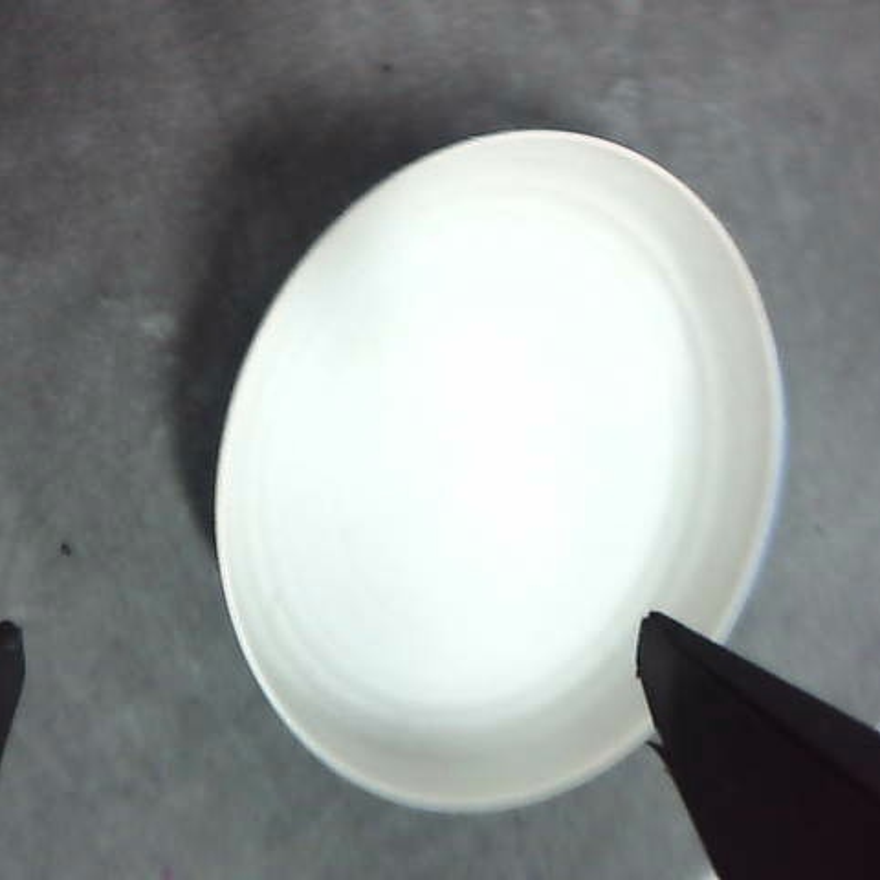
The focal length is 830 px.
L/R of the white plate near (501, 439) w.r.t. gripper:
right
the white plate distance along gripper axis:
14.9 cm
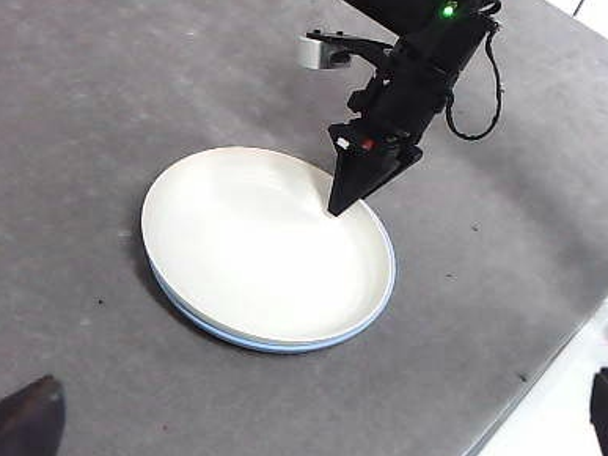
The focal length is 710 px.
L/R of the white plate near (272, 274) w.r.t. gripper:
left
the white plate distance along gripper axis:
41.0 cm
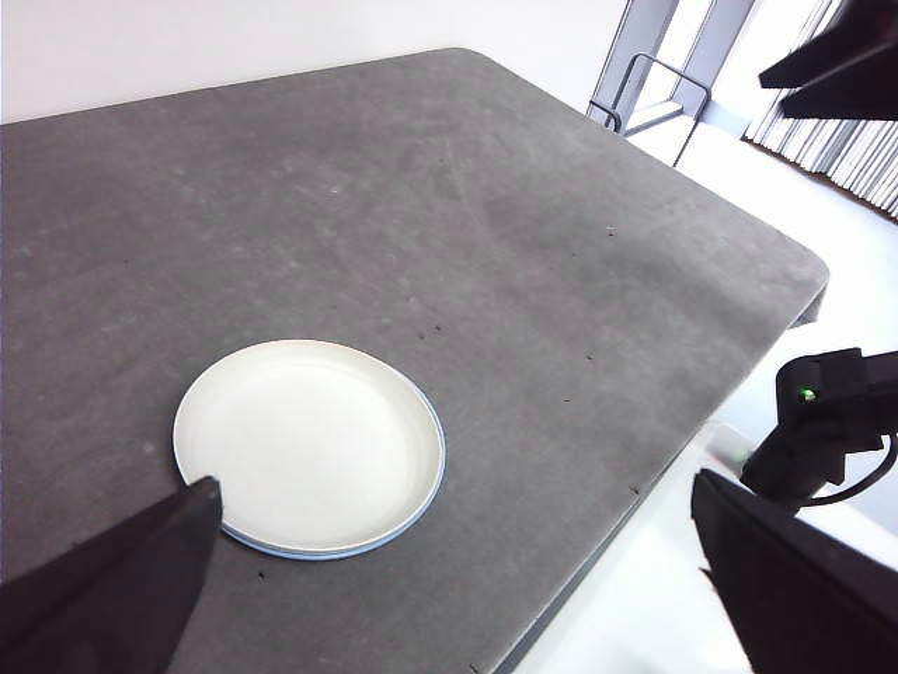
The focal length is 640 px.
L/R of the white plate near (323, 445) w.r.t. gripper:
left
the white plate distance along gripper axis:
35.5 cm
